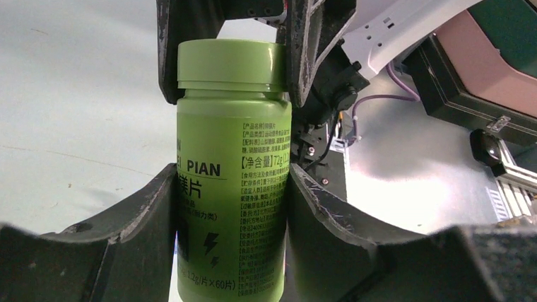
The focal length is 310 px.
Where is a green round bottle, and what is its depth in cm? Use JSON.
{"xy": [234, 107], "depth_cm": 10.9}
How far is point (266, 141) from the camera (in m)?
0.115
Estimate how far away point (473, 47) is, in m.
0.636
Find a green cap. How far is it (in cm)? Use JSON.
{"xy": [223, 64], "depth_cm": 10.8}
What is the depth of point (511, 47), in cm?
57.5
